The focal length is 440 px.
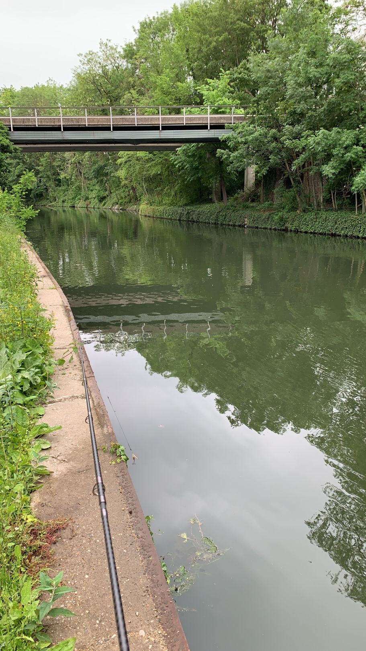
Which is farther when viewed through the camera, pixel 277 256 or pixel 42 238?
pixel 42 238

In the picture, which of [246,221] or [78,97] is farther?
[78,97]

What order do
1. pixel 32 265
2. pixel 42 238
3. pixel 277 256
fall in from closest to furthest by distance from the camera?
pixel 32 265 < pixel 277 256 < pixel 42 238

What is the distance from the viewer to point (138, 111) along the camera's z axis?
43719mm

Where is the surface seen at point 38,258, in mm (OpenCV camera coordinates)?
(-5725, -2664, 17344)

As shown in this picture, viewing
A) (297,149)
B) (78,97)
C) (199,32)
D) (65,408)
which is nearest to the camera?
(65,408)

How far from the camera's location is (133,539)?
3273 mm

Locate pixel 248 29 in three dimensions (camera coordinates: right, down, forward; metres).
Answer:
(5.11, -22.94, 33.97)

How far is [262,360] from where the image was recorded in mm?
7992

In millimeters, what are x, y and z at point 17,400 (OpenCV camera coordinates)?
(-1754, 796, 4633)

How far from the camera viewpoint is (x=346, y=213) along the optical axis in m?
23.0

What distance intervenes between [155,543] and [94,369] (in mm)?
4654

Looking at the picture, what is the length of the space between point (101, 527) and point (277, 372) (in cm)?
472

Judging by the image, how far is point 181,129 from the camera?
1118 inches

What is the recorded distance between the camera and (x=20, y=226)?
1822 cm

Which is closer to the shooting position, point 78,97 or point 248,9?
point 248,9

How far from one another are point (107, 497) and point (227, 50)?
4036cm

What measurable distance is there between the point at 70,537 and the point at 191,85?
3801 centimetres

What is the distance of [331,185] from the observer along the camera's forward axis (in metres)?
24.0

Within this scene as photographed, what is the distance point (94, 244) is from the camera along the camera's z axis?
25.2 m

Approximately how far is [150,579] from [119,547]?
37 centimetres

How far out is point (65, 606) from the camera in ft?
8.70

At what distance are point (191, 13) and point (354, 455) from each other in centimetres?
4255
